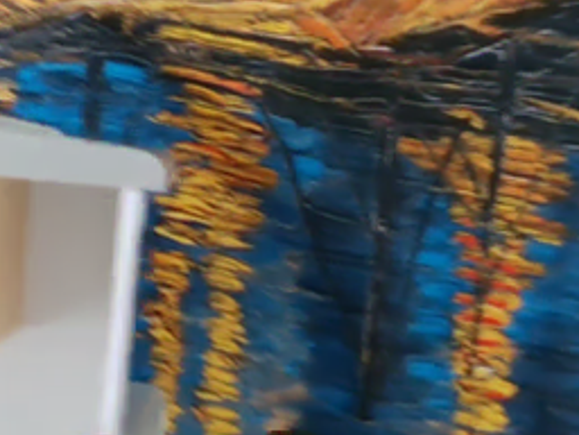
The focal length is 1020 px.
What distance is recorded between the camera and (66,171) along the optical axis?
29.7 centimetres

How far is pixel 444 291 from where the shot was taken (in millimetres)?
500

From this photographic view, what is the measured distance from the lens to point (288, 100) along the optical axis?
1.596 feet

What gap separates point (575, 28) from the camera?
492mm

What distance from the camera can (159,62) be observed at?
481 millimetres

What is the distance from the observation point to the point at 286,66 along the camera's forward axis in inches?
19.11

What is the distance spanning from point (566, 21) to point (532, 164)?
68mm

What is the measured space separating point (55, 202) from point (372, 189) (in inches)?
6.77

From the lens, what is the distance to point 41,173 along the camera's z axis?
0.30 meters

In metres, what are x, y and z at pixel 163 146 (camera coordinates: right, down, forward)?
(-0.060, -0.034, 0.486)

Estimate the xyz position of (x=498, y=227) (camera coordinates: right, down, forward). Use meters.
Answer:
(0.099, 0.005, 0.499)

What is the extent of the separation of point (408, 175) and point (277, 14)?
99 mm

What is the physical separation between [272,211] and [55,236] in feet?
0.46

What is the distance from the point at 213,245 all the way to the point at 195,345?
4.9 centimetres

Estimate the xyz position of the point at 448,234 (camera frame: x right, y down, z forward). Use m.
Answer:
(0.076, 0.008, 0.498)

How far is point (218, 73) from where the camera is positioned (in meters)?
0.48

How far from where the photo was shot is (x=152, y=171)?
0.988 ft

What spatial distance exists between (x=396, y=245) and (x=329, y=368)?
0.222 ft
